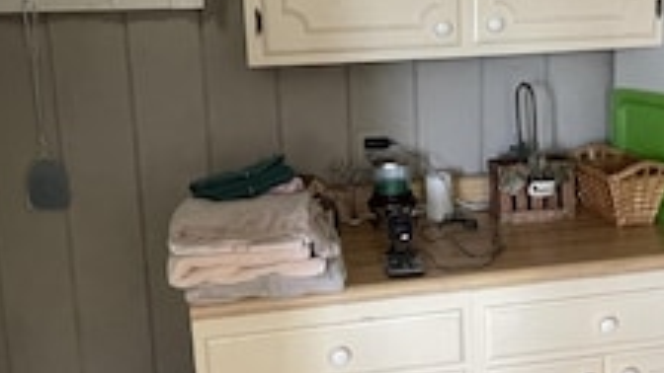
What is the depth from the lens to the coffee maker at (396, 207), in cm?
199.2
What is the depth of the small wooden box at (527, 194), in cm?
207.4
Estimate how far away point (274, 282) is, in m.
1.676
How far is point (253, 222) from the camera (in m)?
1.743
